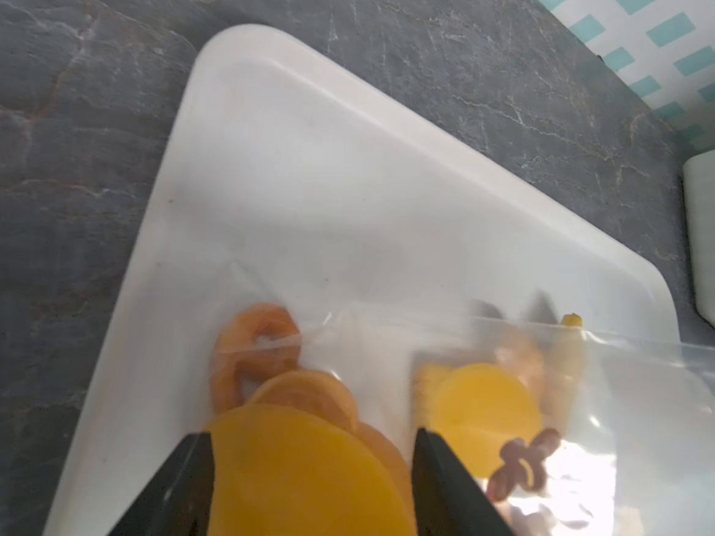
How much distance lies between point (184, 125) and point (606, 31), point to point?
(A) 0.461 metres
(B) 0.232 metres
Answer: (A)
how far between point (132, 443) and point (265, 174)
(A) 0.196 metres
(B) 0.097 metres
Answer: (B)
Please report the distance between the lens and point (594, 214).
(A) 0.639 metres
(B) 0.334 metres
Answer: (B)
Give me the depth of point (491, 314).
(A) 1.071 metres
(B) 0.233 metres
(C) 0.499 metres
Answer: (B)
